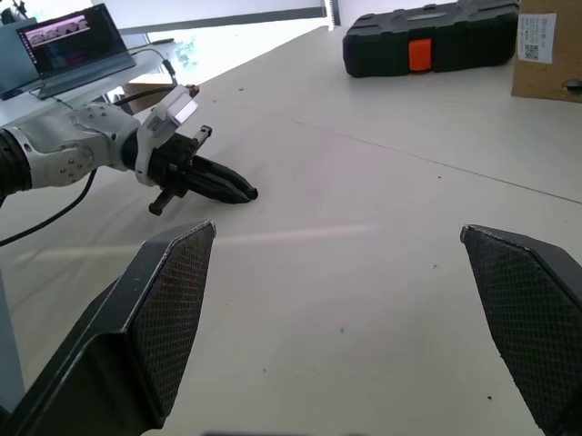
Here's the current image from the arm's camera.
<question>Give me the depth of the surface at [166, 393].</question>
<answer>0.069 metres.</answer>
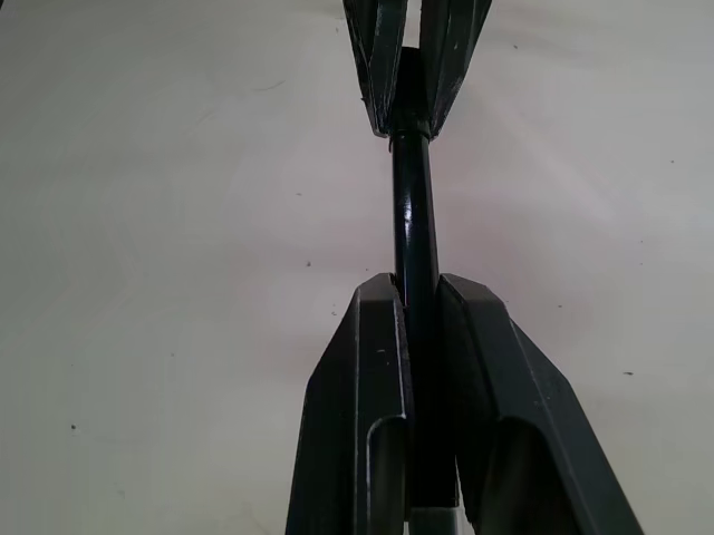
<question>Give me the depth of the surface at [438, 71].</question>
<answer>0.101 metres.</answer>
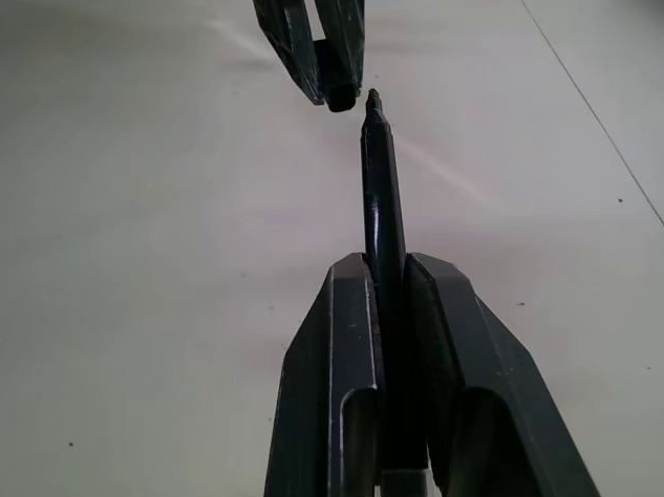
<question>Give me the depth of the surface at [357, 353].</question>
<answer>0.061 metres.</answer>
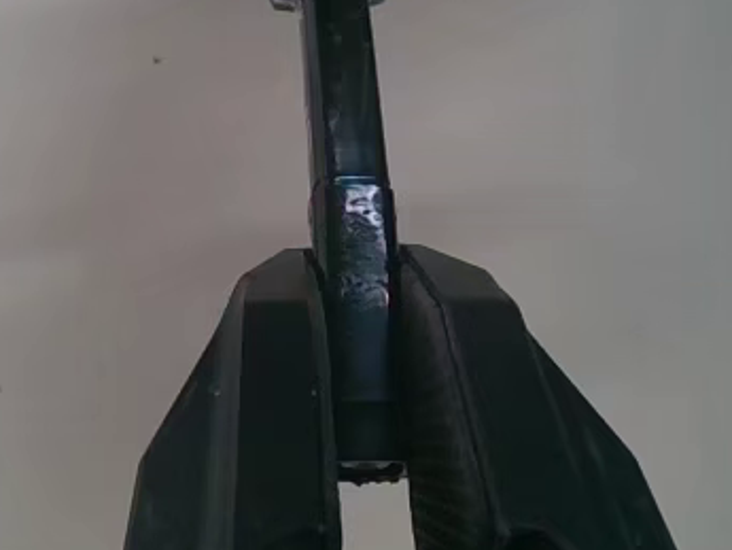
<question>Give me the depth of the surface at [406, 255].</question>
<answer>0.094 metres.</answer>
